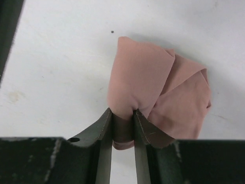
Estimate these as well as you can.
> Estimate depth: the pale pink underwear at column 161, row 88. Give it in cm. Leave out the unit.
13.4
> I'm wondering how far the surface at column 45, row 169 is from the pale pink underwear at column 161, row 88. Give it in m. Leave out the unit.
0.116
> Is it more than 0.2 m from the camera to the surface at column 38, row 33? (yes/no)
No.
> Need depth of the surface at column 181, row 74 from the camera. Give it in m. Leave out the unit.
0.135
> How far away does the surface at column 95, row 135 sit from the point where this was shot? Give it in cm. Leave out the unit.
8.3
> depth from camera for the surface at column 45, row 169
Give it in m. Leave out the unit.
0.031
